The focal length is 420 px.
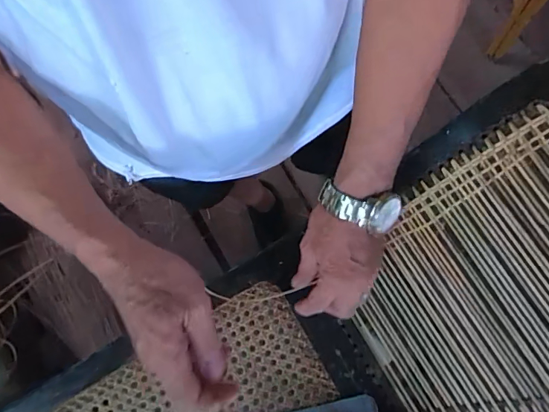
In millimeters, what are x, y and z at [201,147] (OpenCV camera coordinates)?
(-65, -52, 370)

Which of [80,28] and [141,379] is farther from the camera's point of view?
[141,379]

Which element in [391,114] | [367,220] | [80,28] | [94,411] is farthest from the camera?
[94,411]

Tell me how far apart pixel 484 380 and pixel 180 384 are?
0.322m

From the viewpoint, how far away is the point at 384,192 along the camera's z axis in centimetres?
39.2

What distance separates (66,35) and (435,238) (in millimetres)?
396

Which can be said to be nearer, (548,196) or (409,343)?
(548,196)

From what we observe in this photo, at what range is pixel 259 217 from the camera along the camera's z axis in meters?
1.231

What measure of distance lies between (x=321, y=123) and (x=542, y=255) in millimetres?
267

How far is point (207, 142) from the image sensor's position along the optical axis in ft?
1.196

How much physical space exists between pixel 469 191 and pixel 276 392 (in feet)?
1.000

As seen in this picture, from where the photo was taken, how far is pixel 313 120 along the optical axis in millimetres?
479

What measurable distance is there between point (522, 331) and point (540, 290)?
1.80 inches

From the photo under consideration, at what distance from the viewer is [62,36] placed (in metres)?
0.230

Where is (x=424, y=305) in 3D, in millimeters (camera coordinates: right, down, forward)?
(167, 111, 470)

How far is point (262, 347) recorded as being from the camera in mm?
486

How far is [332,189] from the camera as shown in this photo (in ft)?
1.299

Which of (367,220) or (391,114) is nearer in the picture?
(391,114)

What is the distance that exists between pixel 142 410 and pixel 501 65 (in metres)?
1.364

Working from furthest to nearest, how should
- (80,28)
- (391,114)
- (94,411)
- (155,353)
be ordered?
(94,411)
(391,114)
(155,353)
(80,28)

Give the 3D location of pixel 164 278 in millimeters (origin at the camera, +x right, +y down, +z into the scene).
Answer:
(-84, 55, 316)

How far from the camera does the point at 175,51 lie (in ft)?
0.839

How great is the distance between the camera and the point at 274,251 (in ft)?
1.688
